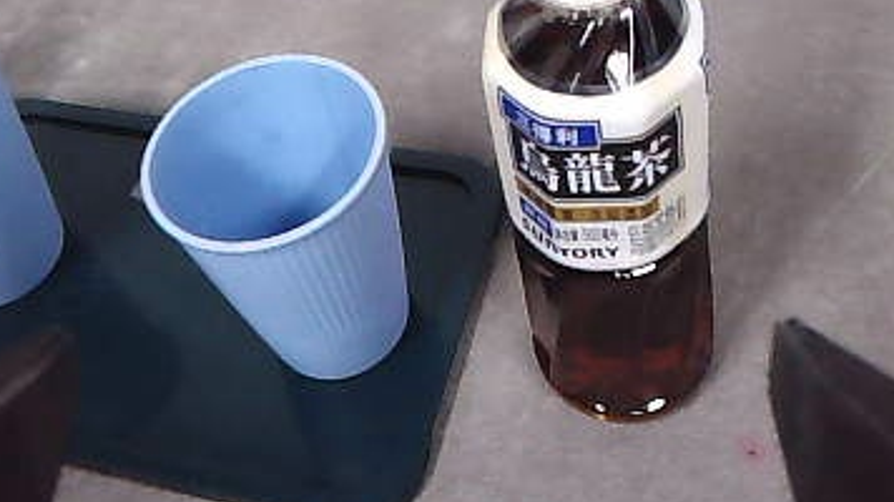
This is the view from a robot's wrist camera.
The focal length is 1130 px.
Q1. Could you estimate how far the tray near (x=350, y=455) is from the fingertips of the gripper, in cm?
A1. 30

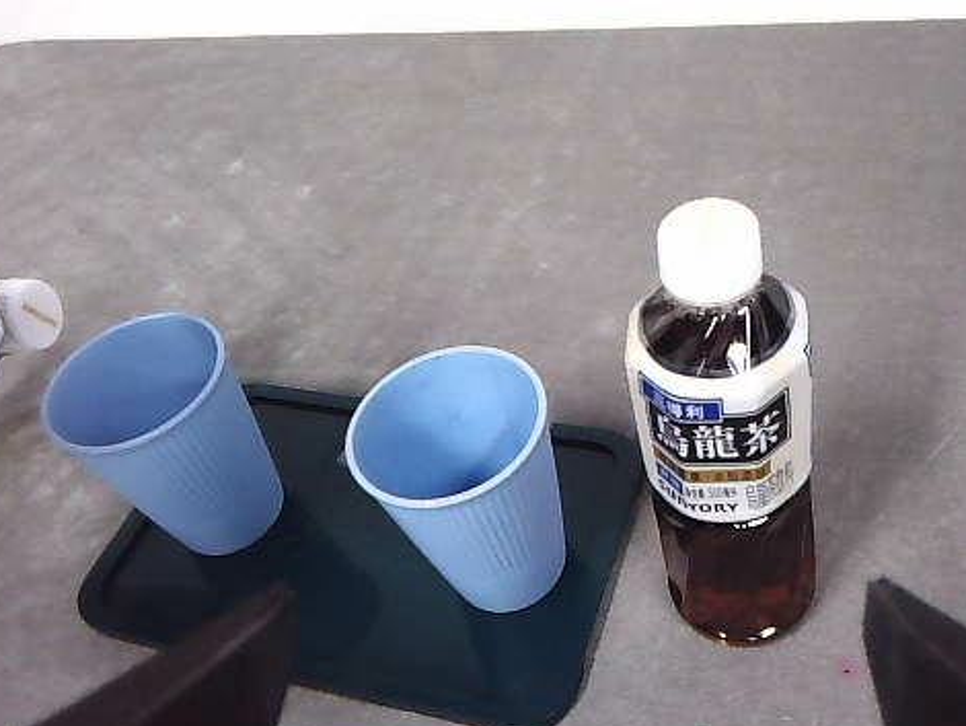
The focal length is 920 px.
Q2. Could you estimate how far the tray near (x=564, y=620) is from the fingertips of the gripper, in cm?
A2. 30

